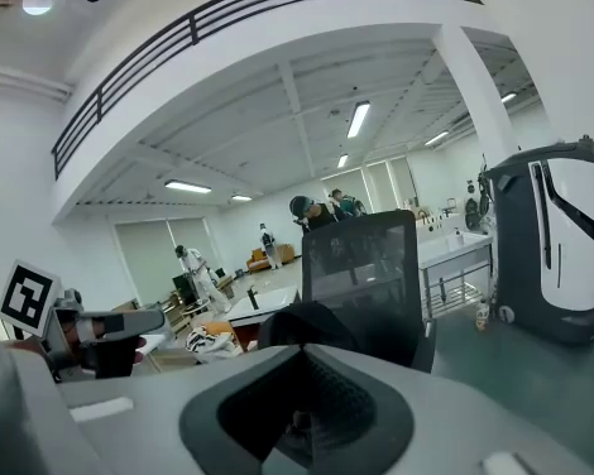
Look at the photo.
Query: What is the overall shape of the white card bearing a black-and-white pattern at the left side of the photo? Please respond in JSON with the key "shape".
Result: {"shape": "square"}
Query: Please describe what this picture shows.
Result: The picture shows a wide-angle view of a bright, white-walled room with a mesh-backed office chair, a sink, several people in the background, and dark gripper parts in the foreground.
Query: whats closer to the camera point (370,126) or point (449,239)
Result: point (449,239)
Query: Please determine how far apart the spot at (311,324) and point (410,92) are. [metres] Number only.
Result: 3.66
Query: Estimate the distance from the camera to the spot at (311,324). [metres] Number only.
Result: 0.43
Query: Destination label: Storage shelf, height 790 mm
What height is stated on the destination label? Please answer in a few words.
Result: 790 mm
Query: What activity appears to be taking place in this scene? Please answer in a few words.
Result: People working in a large indoor room
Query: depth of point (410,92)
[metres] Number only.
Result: 2.40
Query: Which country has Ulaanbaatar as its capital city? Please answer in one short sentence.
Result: Ulaanbaatar is the capital of Mongolia.
